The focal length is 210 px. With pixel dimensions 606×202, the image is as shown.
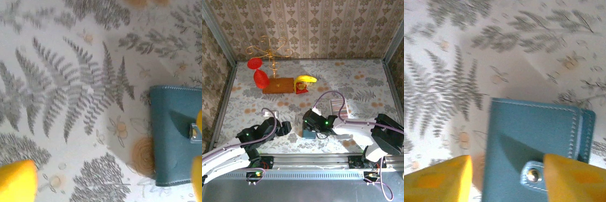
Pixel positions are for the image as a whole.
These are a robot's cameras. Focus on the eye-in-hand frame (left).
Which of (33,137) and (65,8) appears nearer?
(33,137)

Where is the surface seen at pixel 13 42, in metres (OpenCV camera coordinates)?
(-0.080, -0.053, 0.194)

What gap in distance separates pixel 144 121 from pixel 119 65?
6.8 centimetres

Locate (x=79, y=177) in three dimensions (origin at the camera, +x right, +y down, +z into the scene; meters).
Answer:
(-0.019, 0.070, 0.199)

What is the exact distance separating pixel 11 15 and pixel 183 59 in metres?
0.21

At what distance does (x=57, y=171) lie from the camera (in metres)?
0.19

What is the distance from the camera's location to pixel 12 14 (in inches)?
7.79

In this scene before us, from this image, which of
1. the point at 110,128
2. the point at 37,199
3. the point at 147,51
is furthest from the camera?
the point at 147,51

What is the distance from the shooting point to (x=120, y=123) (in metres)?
0.22

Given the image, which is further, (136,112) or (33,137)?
(136,112)

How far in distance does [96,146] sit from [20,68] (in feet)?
0.33

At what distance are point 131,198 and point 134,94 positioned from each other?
0.11 meters

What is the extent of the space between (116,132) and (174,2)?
19.9 centimetres

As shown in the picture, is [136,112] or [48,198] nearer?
[48,198]

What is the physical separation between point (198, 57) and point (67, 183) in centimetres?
23.0

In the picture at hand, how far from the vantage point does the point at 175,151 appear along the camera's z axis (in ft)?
0.73

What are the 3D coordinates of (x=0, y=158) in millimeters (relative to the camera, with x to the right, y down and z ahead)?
(-81, 46, 177)

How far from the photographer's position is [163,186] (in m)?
0.23

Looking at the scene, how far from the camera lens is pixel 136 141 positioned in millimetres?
226

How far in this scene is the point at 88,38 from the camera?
0.22 m

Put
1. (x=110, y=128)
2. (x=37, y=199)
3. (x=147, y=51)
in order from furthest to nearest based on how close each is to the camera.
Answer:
(x=147, y=51) → (x=110, y=128) → (x=37, y=199)

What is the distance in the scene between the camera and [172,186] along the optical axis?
0.23m

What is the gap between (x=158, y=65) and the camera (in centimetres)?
25.5
